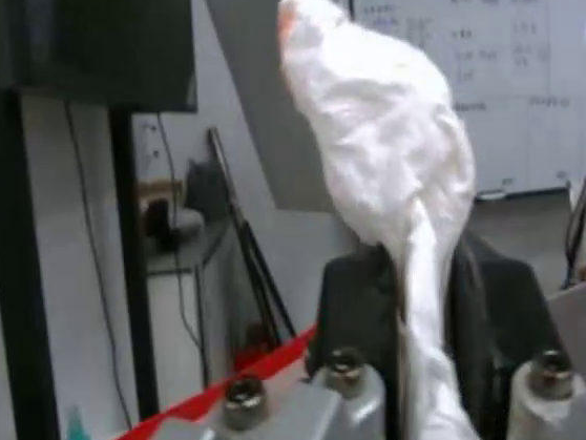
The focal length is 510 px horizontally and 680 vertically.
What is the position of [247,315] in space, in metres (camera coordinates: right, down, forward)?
(-0.225, 0.377, 2.714)

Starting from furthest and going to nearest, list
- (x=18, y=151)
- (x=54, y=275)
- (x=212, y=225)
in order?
(x=212, y=225) > (x=54, y=275) > (x=18, y=151)

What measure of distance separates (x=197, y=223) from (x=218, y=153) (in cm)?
51.6

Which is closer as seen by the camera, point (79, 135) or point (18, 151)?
point (18, 151)

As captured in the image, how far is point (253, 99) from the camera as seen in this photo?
5.382 ft

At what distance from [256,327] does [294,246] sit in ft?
1.261

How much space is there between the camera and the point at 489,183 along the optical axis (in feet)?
8.926

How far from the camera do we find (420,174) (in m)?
0.119

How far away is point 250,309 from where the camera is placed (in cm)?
272.2

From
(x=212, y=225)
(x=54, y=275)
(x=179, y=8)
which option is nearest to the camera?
(x=54, y=275)

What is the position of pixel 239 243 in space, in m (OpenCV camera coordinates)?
(-0.242, 0.087, 2.530)

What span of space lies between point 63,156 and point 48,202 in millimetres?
80

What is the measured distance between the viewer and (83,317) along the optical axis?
1059 mm

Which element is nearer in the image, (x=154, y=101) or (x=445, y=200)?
(x=445, y=200)

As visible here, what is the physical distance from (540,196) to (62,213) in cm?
251.4

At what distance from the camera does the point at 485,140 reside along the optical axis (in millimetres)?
2718

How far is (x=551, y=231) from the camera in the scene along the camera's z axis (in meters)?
2.823

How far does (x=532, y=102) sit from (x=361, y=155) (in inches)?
115.76

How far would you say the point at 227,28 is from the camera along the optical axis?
160.1cm

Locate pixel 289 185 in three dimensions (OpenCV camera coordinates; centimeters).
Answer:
(-0.4, -8.6, 176.2)

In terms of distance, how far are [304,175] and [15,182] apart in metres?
1.025

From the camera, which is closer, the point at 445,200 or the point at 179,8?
the point at 445,200

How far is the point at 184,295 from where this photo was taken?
1.763 m
